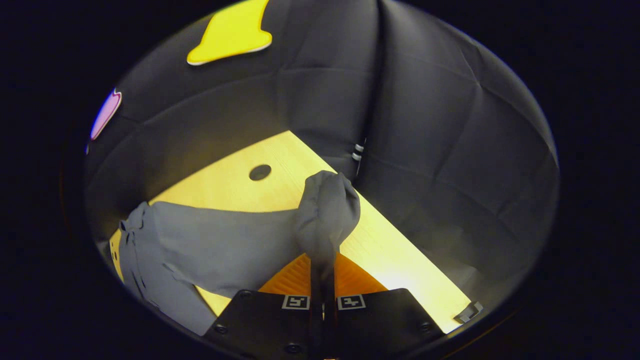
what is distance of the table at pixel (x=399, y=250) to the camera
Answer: 0.209 meters
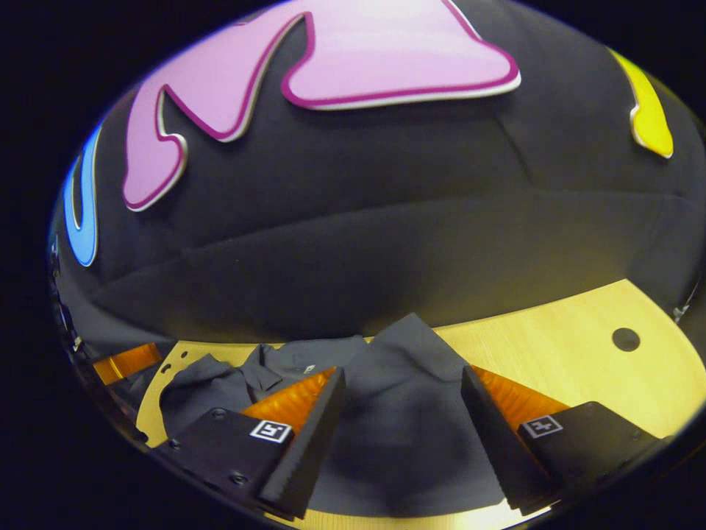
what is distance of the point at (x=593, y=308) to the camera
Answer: 0.238 meters
